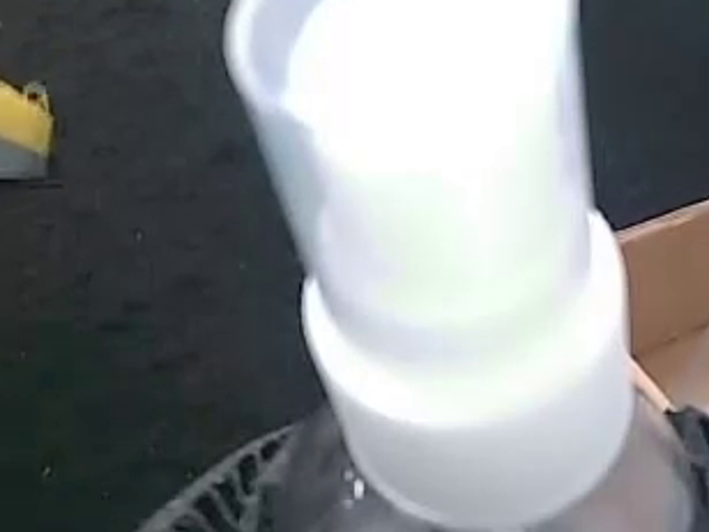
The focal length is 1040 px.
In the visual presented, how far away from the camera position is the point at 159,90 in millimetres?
318

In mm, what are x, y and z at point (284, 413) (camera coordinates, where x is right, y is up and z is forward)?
(-16, -34, 243)

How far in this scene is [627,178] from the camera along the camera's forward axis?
31.1 cm

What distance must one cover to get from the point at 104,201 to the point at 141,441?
0.251 feet

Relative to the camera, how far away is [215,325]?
0.852 ft

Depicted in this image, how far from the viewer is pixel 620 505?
0.10 m

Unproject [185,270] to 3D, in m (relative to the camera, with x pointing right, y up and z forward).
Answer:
(-0.042, -0.001, 0.271)

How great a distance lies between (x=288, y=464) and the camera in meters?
0.11

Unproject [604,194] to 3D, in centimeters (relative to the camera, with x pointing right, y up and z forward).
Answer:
(7.4, 2.1, 30.6)

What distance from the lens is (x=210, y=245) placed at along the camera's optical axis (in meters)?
0.28

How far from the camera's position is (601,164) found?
12.39 inches

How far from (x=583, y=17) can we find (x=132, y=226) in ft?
0.60

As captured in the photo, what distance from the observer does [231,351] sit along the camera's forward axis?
254 mm

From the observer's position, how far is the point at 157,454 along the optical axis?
234 mm
